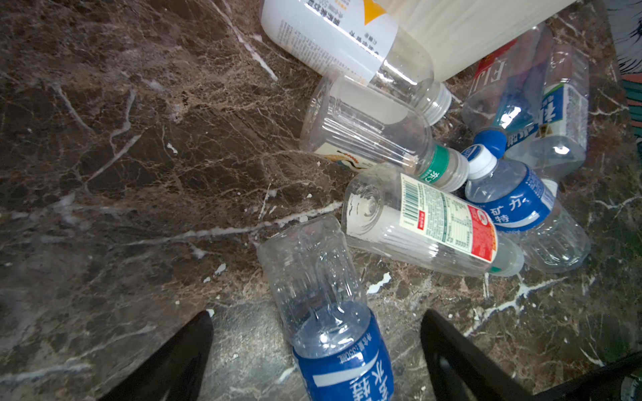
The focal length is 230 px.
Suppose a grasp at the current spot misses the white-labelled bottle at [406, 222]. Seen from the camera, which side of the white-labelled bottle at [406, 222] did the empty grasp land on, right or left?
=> Left.
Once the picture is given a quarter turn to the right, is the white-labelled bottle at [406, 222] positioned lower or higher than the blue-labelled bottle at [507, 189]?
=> Higher.
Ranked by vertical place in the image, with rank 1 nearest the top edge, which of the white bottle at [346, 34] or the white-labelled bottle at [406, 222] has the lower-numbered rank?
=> The white bottle.
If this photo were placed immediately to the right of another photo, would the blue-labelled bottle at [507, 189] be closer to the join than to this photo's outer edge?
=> No.
